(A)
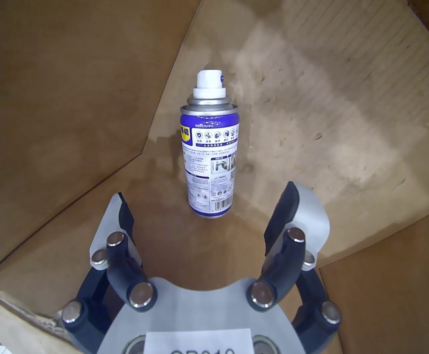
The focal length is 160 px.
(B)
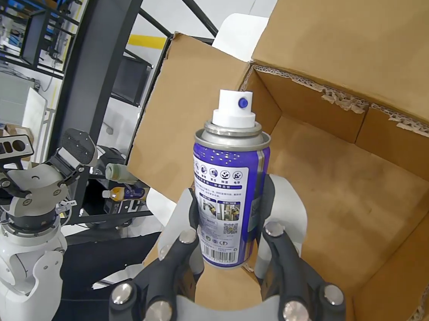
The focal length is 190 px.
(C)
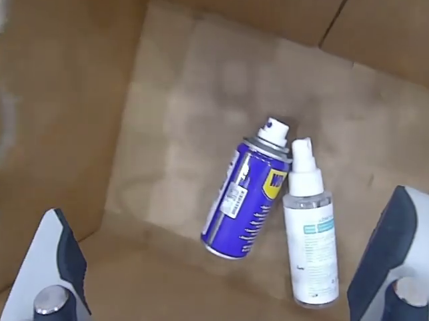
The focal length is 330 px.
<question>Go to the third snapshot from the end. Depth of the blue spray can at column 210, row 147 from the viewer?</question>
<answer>The camera is separated from the blue spray can at column 210, row 147 by 0.11 m.</answer>
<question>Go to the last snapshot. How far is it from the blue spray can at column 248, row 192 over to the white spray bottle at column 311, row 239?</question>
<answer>The distance from the blue spray can at column 248, row 192 to the white spray bottle at column 311, row 239 is 0.06 m.</answer>
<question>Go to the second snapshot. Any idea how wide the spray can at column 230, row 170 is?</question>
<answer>The estimated width of the spray can at column 230, row 170 is 0.04 m.</answer>
